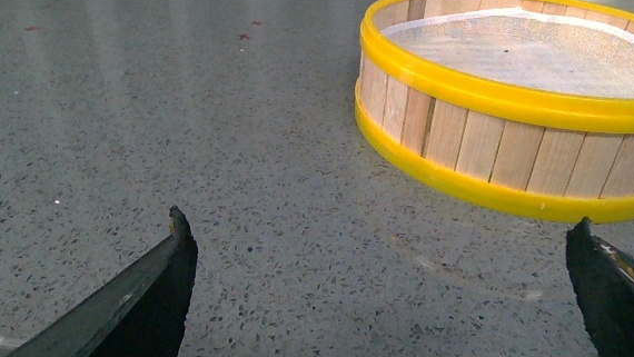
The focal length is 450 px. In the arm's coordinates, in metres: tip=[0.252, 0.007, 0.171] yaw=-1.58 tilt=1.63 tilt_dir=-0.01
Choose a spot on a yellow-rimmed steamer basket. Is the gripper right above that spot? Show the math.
Yellow-rimmed steamer basket: pixel (507, 148)
Spot straight below the gripper: below the image
Gap right in the image ≈ 0.074 m
Gap up in the image ≈ 0.110 m
Image right, in the arm's axes = (cos(yaw), sin(yaw)) = (cos(-1.58), sin(-1.58)) = (-0.009, -1.000)
Image up, in the arm's axes = (-sin(yaw), cos(yaw)) = (1.000, -0.009)
Move = gap right · image right + gap up · image up = 0.074 · (-0.009, -1.000) + 0.110 · (1.000, -0.009) = (0.109, -0.075) m
Goal = tip + move = (0.252, 0.007) + (0.109, -0.075) = (0.361, -0.068) m
Distance to move = √(0.109² + (-0.075)²) = 0.132 m
Lined up (within 0.02 m)? 0.132 ≥ 0.02, so no
